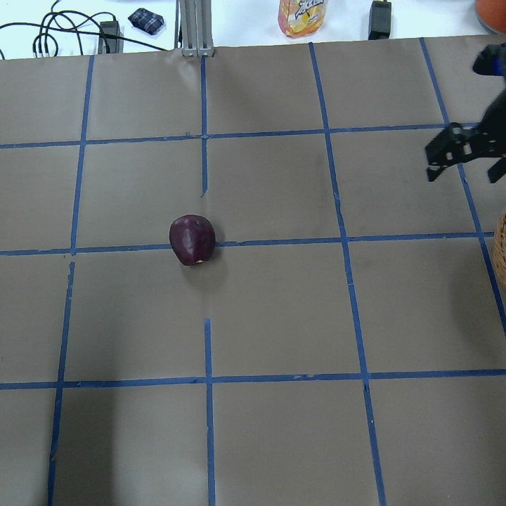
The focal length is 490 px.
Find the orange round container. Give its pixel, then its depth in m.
(497, 16), 1.113 m
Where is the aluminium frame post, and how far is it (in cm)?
(197, 39), 102.3 cm
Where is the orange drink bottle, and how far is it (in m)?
(295, 18), 1.141 m
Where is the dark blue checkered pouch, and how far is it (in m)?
(144, 20), 1.208 m
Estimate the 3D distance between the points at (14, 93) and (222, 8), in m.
0.562
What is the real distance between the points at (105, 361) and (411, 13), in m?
1.098
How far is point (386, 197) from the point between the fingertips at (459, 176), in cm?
20.3
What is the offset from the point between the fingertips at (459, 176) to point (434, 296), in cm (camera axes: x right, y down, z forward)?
2.3, 18.3, 12.1
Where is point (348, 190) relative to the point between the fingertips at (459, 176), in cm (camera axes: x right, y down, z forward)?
-9.4, -0.6, 20.9
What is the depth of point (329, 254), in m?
0.865
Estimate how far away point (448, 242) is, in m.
0.863
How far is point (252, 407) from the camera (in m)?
0.766
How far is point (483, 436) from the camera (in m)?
0.733
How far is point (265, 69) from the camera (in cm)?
104.4
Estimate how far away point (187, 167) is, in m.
0.953
